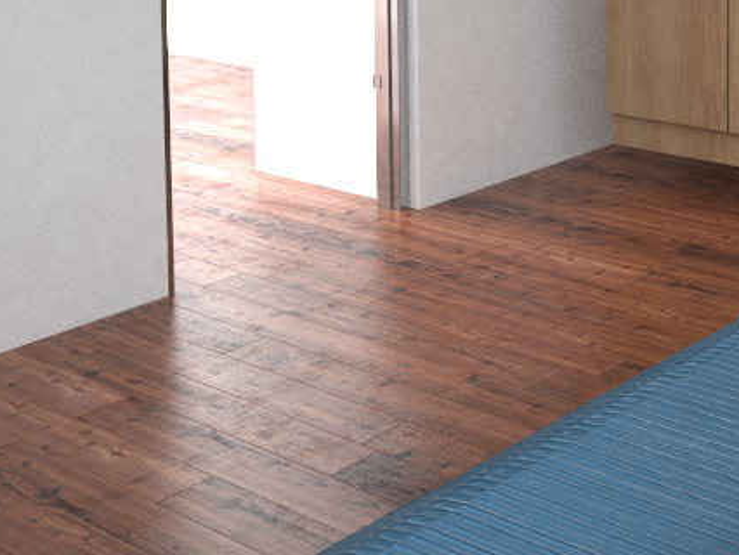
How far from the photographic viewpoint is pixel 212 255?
426 cm

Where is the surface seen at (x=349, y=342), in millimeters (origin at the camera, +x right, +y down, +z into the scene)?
(-44, 141, 3626)

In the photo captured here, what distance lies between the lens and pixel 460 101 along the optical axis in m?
4.64

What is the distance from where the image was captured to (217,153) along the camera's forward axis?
5.31 metres

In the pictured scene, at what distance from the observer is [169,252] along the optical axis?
3.98m

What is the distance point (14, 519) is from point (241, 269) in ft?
4.41

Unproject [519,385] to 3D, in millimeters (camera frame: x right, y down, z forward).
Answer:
(320, 222, 3358)

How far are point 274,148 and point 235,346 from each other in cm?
148

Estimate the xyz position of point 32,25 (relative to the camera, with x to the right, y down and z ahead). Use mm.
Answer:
(-772, -567, 3475)

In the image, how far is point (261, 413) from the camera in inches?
129

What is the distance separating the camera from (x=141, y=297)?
390 centimetres

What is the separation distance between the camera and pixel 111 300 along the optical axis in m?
3.84

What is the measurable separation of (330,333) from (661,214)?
1282 millimetres

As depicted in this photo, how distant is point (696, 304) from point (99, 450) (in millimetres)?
1483

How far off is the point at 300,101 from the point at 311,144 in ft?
0.46

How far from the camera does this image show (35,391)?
3.43 metres

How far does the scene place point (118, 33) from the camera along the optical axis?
3.66 meters

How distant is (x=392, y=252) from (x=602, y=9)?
4.59 feet
